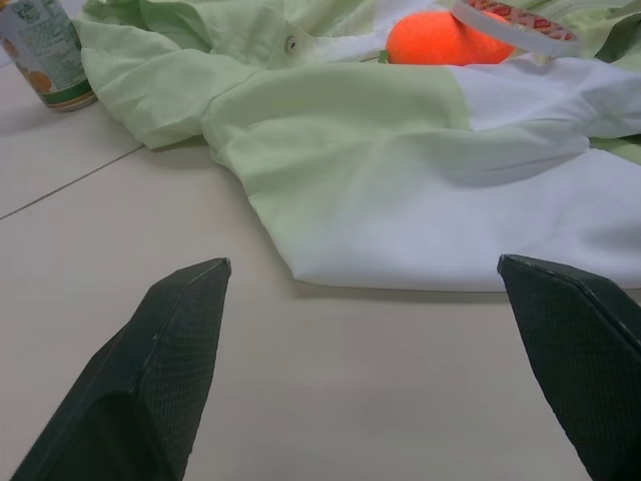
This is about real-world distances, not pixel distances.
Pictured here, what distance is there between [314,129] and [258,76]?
0.191ft

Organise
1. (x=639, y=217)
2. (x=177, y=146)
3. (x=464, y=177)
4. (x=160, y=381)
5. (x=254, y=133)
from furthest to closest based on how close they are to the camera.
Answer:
(x=177, y=146) > (x=254, y=133) > (x=464, y=177) > (x=639, y=217) > (x=160, y=381)

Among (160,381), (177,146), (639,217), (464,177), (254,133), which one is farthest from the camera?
(177,146)

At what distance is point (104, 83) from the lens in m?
0.30

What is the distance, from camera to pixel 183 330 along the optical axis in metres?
0.07

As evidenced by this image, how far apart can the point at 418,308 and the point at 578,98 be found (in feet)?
0.43

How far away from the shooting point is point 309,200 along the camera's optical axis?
0.21m

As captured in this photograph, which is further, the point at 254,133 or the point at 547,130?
the point at 254,133

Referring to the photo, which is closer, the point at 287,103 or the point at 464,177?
the point at 464,177

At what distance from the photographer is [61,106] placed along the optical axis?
0.37 metres

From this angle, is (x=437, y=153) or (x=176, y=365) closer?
(x=176, y=365)

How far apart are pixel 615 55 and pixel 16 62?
1.529 ft

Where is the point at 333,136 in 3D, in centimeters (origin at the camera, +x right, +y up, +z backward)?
(0.7, 6.0, -22.7)

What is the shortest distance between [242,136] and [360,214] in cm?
9.5

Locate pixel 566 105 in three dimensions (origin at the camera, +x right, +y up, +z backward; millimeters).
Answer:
(122, 67, -193)

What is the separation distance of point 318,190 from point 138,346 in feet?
0.52

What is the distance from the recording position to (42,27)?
0.33 m

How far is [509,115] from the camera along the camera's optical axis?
0.20 m

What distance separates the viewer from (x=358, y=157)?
0.681 feet

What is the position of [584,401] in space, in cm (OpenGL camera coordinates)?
(4.7, -2.8, -6.9)

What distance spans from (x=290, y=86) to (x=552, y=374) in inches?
8.63

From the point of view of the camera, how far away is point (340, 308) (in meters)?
0.18

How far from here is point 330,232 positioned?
193 millimetres
